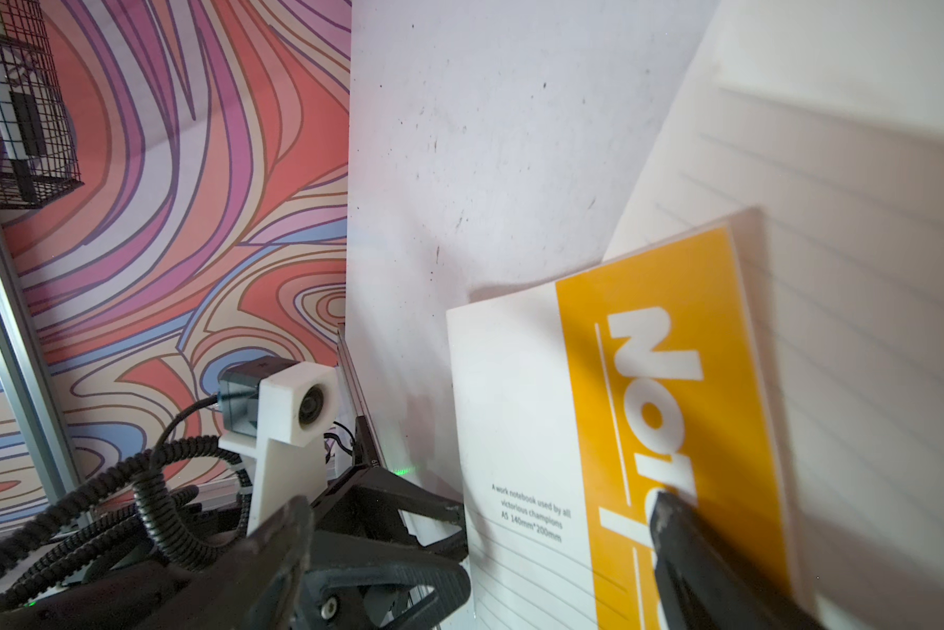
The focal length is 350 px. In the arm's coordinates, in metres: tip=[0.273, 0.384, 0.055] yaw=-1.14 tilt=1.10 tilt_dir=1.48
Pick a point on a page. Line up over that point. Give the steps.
Page: at (869, 225)
Going straight down, the gripper lands at: (601, 477)
Error right in the picture ~ 0.063 m
Error up in the picture ~ 0.065 m
Picture right, in the arm's axes = (cos(yaw), sin(yaw)) = (cos(-1.14), sin(-1.14)) = (0.418, -0.909)
Picture up, in the arm's axes = (-sin(yaw), cos(yaw)) = (0.909, 0.418)
Move = error right * picture right + error up * picture up = 0.063 * (0.418, -0.909) + 0.065 * (0.909, 0.418) = (0.085, -0.030) m
New position = tip + move = (0.273, 0.384) + (0.085, -0.030) = (0.358, 0.354) m
Distance to move = sqrt(0.085**2 + (-0.030)**2) = 0.090 m
Lined up to begin with (within 0.02 m)? 0.090 >= 0.02, so no
